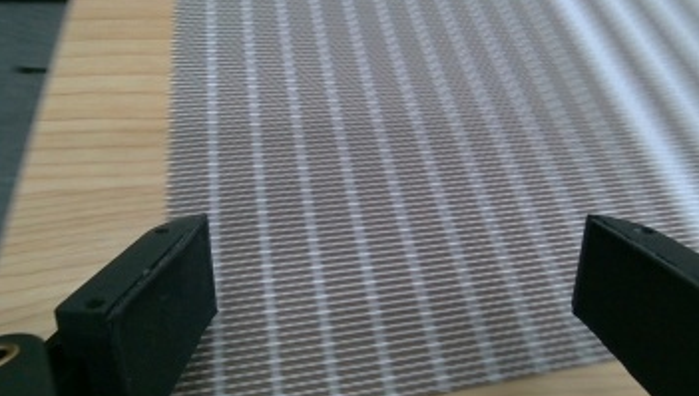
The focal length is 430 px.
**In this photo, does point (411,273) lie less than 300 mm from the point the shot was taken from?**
Yep

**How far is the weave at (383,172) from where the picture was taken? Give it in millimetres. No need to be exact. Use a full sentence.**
The estimated depth of the weave at (383,172) from the camera is 130 mm.

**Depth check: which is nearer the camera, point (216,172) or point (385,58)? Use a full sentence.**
Of the two, point (216,172) and point (385,58), the one nearest the camera is point (216,172).

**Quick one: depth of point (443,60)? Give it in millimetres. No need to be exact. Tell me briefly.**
Along the camera's viewing axis, point (443,60) is 158 mm out.

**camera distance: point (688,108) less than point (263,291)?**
Nope

